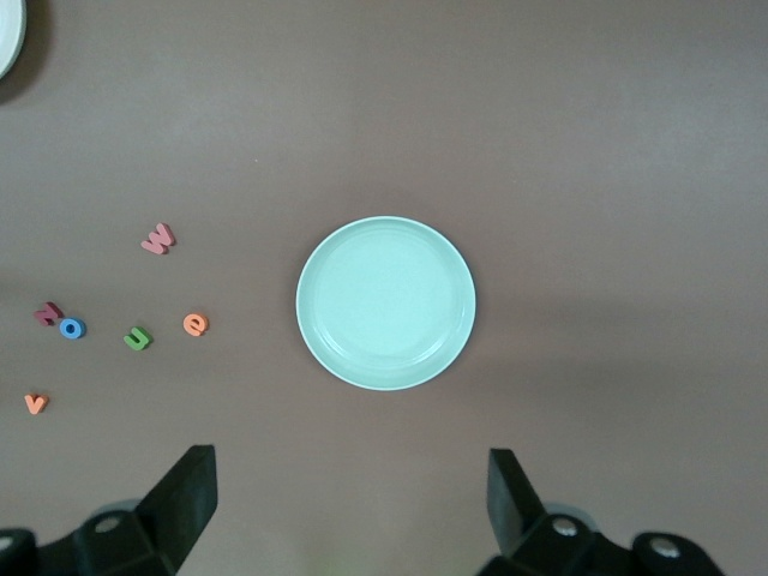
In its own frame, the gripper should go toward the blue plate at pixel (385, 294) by 0.013m right and 0.012m up.
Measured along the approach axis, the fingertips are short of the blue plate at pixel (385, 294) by 0.371m.
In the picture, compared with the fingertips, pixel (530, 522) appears lower.
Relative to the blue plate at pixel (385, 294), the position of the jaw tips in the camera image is lower.
